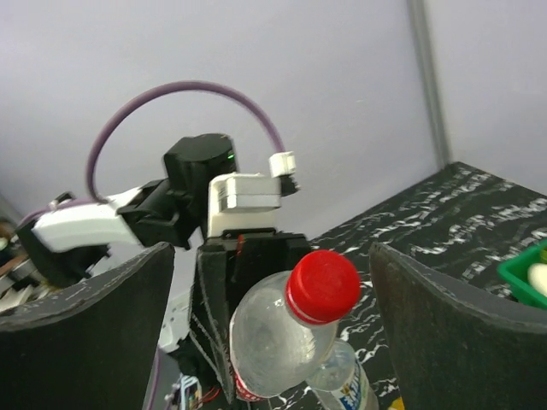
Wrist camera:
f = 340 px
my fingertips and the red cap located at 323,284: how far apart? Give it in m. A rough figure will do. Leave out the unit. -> 0.03
